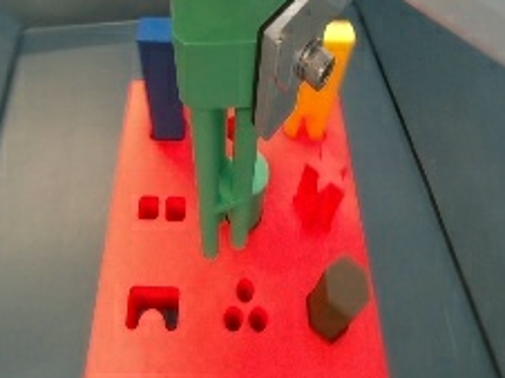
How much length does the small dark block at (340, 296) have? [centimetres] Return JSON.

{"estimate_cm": 5.2}

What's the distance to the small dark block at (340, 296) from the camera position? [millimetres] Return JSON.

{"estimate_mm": 238}

